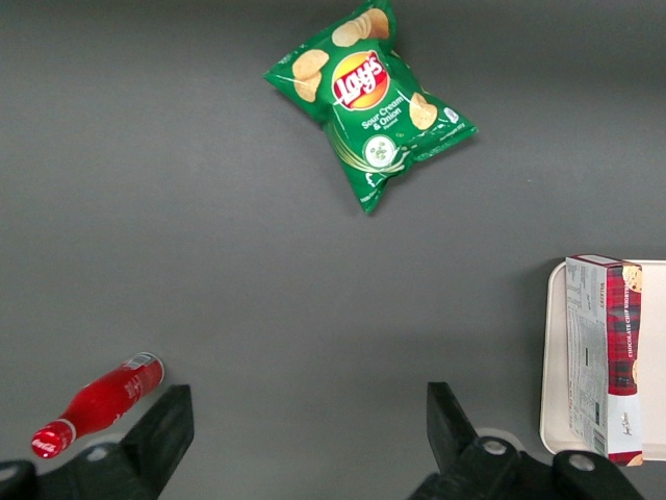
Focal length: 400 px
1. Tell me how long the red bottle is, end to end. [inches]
7
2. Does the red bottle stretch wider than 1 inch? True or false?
True
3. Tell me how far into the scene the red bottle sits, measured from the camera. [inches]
16
